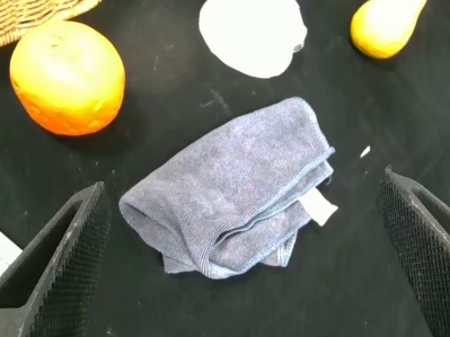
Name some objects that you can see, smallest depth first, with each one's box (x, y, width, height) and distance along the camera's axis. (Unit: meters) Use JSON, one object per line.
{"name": "orange fruit", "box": [10, 21, 115, 115], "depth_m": 0.215}
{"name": "gray cloth", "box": [120, 98, 214, 180], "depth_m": 0.271}
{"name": "white round object", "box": [200, 0, 107, 79], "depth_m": 0.351}
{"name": "yellow pear", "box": [351, 0, 75, 59], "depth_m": 0.395}

